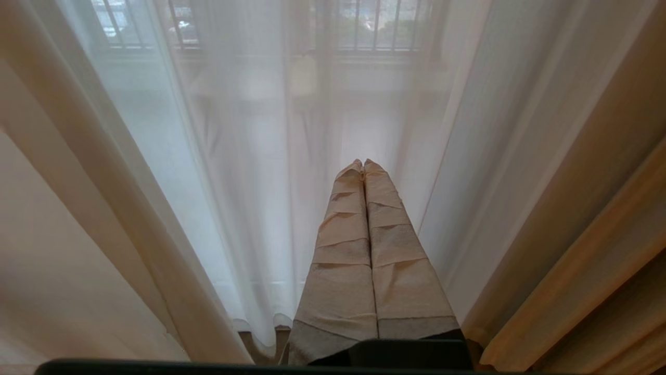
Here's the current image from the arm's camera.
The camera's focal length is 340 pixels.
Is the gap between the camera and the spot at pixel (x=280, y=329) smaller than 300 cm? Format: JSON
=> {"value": true}
